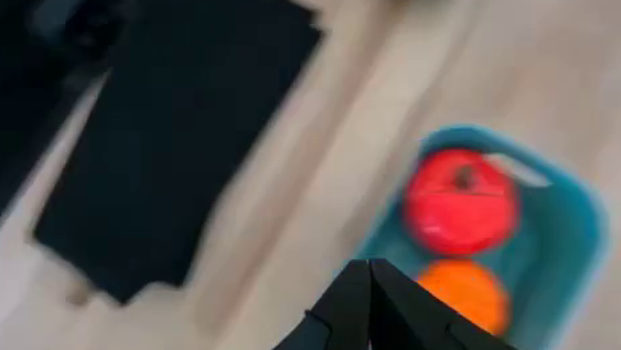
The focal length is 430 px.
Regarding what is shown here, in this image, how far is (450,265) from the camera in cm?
25.5

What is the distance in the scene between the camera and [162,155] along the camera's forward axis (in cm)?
31.5

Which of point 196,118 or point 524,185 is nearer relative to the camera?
point 524,185

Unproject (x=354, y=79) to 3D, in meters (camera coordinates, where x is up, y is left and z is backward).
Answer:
(0.073, -0.034, -0.336)

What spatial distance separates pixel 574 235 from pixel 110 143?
319 millimetres

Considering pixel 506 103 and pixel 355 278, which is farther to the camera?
pixel 506 103

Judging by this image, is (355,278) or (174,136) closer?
(355,278)

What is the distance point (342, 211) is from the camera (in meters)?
0.30

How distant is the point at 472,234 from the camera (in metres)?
0.24

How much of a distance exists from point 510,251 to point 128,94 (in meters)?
0.30

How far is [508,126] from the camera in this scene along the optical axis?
31.2 cm

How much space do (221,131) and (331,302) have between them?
0.26 m

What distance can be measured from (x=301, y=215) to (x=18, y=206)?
0.22 metres

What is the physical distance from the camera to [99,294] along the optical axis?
0.30 m

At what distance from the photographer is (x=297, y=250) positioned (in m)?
0.30

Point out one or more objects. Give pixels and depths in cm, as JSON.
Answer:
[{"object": "orange ball", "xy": [462, 294], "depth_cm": 24.5}, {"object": "red fruit", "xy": [461, 201], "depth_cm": 24.5}]

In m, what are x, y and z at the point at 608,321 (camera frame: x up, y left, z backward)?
(-0.094, -0.193, -0.265)

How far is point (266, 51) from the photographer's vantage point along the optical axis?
336mm
